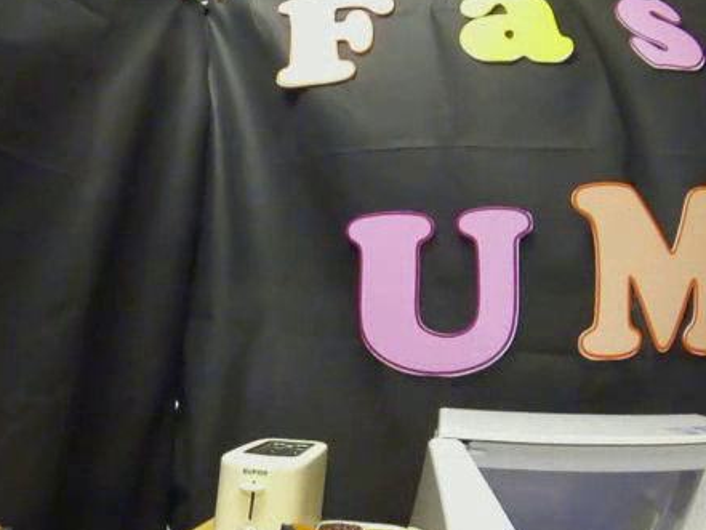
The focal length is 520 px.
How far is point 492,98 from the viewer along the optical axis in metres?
0.881

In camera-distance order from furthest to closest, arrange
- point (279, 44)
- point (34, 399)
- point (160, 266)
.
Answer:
1. point (279, 44)
2. point (160, 266)
3. point (34, 399)

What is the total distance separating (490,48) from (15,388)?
1.044 m

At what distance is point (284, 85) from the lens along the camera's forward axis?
1.022 metres

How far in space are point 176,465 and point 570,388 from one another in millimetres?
711

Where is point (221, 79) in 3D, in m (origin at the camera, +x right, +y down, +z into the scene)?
(-0.264, -0.484, 1.078)

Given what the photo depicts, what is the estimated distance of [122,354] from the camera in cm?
72.9

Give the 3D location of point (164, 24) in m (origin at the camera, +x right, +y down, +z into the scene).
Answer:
(-0.353, -0.607, 0.959)

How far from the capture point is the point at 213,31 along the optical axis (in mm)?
1144

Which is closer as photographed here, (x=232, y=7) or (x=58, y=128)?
(x=58, y=128)

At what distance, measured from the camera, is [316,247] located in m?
0.916

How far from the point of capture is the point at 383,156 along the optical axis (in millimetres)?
915

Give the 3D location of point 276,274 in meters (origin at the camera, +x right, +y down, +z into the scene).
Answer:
(-0.139, 0.020, 0.922)

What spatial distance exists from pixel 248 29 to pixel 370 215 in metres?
0.631

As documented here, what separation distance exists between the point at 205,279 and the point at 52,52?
1.752 feet

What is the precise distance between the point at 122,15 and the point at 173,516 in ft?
3.669

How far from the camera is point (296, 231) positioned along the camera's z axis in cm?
93.3

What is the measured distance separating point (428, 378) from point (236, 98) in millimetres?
748

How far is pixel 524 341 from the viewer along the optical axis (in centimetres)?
77.5

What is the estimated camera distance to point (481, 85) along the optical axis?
35.21 inches

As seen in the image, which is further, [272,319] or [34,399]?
[272,319]

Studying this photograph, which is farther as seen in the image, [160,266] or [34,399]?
[160,266]

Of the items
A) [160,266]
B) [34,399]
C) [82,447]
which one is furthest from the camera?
[160,266]
